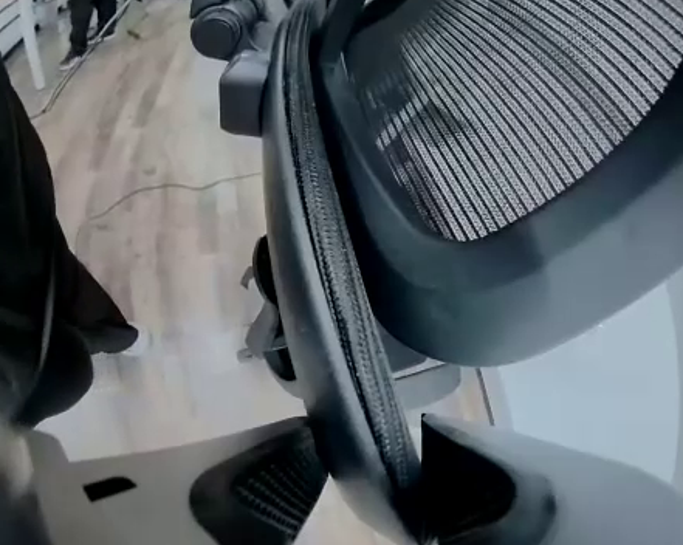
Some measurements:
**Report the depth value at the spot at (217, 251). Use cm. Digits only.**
103.6

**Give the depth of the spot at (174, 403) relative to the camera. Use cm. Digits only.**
73.5

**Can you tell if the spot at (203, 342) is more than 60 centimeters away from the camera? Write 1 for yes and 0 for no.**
1

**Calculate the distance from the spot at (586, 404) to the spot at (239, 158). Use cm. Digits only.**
241.0

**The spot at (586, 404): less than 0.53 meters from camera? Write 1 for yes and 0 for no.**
0

